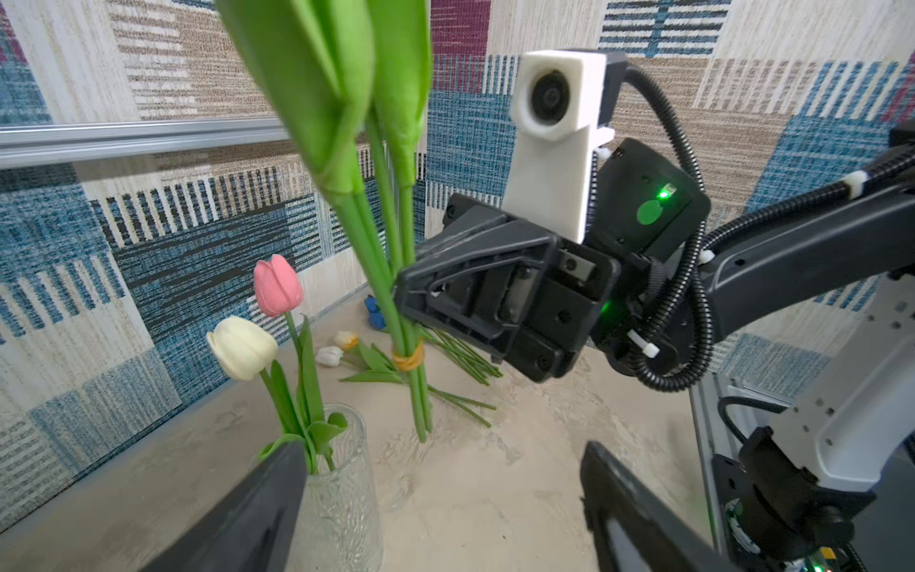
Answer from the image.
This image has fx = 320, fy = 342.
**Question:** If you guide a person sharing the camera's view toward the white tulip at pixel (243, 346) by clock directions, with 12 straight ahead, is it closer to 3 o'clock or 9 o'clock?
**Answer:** 9 o'clock

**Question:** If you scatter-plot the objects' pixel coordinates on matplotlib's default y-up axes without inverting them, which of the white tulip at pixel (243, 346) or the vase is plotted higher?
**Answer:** the vase

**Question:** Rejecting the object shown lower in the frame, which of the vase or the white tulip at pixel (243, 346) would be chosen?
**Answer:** the white tulip

